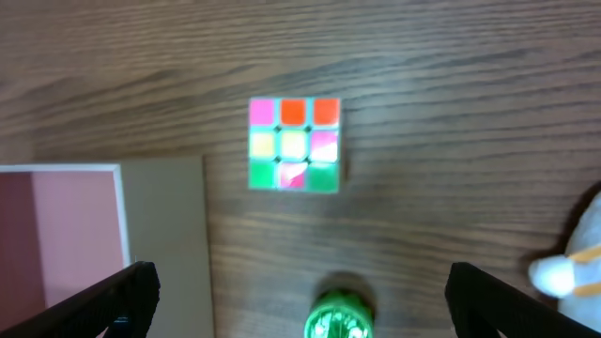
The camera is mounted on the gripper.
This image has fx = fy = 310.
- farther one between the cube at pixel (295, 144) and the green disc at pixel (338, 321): The green disc.
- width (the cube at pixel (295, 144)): 5.5 cm.
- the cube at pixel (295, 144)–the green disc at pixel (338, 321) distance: 13.3 cm.
